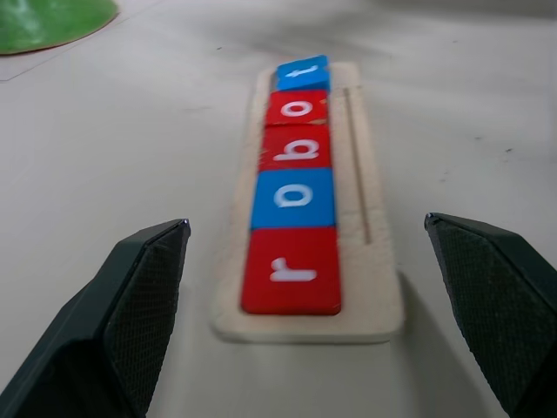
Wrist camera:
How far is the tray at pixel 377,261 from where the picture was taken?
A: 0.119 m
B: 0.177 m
A

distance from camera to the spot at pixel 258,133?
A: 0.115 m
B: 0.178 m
B

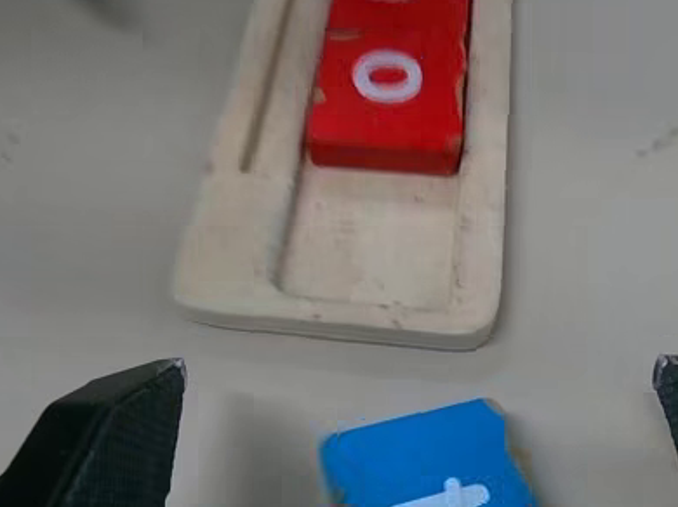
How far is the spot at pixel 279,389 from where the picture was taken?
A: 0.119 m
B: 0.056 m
A

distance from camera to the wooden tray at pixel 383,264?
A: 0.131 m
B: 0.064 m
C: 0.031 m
A

